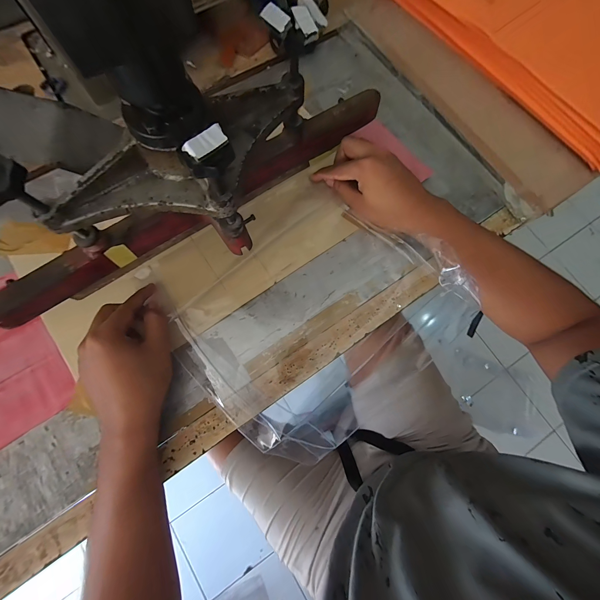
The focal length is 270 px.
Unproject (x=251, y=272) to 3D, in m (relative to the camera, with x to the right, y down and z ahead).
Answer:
(-0.063, -0.035, 0.350)

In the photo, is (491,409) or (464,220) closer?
(464,220)

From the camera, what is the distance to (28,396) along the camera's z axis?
1.000 feet

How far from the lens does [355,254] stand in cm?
36.2

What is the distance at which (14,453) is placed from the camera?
291 millimetres

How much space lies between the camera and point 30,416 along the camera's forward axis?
0.987ft

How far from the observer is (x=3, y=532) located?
0.898 ft

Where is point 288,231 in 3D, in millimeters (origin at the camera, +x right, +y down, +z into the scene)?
(-16, -93, 368)

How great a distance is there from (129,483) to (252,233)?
0.300 metres

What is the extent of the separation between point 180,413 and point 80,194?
0.232 m

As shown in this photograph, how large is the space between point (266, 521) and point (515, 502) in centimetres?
41.7

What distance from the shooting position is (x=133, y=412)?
0.826 ft

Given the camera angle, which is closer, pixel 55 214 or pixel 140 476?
pixel 55 214

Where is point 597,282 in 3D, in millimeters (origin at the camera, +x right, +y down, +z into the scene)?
(1527, -88, 1387)

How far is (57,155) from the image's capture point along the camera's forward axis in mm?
239

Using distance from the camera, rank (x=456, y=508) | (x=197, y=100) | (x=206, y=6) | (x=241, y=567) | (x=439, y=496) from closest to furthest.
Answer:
(x=197, y=100) → (x=456, y=508) → (x=439, y=496) → (x=206, y=6) → (x=241, y=567)

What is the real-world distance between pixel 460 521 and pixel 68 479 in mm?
411

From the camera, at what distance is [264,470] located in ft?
1.681

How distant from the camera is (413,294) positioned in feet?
1.173

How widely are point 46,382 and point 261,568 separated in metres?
1.210

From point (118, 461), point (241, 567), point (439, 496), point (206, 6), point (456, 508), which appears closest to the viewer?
point (118, 461)

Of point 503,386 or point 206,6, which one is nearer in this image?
point 206,6

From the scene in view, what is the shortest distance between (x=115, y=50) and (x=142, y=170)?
9.3 cm
